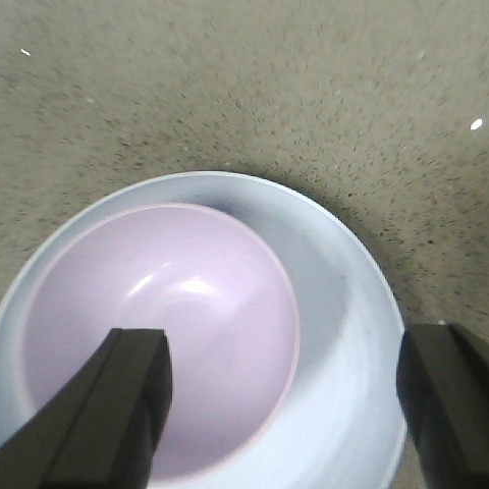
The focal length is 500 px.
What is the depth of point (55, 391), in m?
0.247
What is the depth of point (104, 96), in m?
0.361
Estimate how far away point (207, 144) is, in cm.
34.3
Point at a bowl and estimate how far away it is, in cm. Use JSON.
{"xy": [179, 269], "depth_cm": 29.0}
